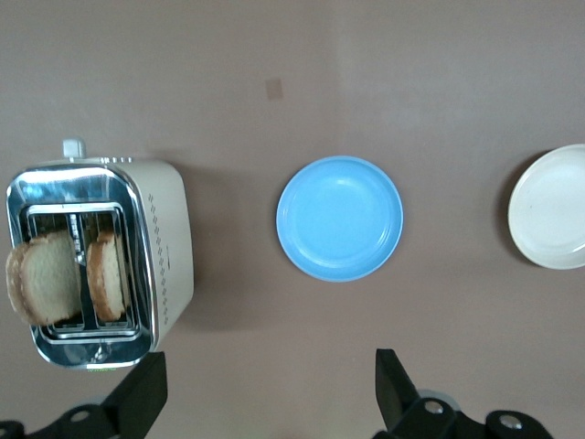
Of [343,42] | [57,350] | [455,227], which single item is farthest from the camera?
[455,227]

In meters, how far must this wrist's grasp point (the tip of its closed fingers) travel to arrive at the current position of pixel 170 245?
0.347

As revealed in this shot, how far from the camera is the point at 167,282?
45.7cm

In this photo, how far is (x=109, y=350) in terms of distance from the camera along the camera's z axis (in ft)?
1.391

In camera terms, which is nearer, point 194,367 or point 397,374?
point 397,374

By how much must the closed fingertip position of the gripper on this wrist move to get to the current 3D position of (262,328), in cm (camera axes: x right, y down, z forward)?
(-4.6, 12.1, 45.1)

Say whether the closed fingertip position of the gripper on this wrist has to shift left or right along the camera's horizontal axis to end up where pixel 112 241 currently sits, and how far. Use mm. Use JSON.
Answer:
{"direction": "left", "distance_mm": 193}

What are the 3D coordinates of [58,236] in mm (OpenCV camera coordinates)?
(-270, 15, 401)

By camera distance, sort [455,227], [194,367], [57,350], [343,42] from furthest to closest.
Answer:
[194,367]
[455,227]
[343,42]
[57,350]

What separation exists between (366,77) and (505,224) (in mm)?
332

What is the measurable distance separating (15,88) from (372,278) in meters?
0.635

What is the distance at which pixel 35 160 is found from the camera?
556 millimetres

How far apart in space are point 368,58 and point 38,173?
46.2cm

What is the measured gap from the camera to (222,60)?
53.3cm

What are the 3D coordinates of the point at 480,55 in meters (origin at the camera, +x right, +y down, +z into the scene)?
(0.282, -0.256, 0.535)

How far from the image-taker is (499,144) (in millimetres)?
560

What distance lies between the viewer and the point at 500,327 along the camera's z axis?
61.9 centimetres

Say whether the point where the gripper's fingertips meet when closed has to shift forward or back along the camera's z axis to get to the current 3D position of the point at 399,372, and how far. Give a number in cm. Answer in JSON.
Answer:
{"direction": "back", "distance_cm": 3.7}

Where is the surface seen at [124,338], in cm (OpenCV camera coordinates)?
(-20.5, 13.8, 42.2)

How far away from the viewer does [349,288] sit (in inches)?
23.72

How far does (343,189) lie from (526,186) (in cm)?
29.4

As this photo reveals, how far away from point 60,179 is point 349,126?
0.394 metres

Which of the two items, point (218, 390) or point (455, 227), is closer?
point (455, 227)

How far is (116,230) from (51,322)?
126 millimetres

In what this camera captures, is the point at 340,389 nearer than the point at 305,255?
No

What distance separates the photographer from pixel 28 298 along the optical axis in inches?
14.36

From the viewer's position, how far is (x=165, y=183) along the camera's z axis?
48.0 centimetres
